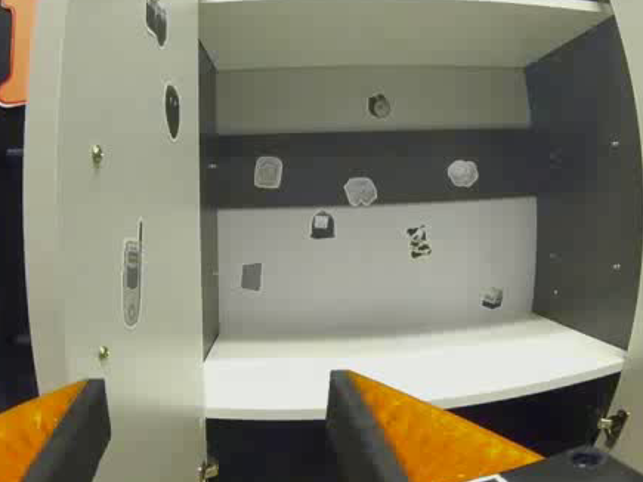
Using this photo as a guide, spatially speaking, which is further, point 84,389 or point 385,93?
point 385,93

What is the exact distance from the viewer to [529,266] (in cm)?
80.4

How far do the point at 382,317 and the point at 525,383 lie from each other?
1.158 feet

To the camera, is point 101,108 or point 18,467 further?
point 101,108

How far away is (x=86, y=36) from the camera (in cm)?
17.1

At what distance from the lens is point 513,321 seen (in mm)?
752

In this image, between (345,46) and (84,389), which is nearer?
(84,389)

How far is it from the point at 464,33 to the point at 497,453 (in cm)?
60.7

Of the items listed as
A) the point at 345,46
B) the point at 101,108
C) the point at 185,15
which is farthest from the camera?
the point at 345,46

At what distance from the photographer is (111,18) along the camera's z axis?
0.647 feet

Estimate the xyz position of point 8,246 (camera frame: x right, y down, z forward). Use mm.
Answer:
(-669, 38, 863)

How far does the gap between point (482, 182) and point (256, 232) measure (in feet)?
1.30

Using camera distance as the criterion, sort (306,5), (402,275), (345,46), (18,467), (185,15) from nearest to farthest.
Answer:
(18,467)
(185,15)
(306,5)
(345,46)
(402,275)

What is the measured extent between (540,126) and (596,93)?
7.56 inches

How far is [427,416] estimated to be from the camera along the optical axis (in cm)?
12.9

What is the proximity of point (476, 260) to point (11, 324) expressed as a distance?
0.97 meters

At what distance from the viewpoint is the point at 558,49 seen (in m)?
0.62

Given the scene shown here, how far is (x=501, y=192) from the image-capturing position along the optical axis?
30.99 inches

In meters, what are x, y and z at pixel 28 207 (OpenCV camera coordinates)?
(-0.113, -0.011, 0.158)

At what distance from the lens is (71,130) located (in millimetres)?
168

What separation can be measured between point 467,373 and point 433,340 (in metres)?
0.17

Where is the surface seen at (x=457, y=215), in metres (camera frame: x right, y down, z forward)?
(0.234, -0.043, 0.787)

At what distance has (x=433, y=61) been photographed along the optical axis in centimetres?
71.0
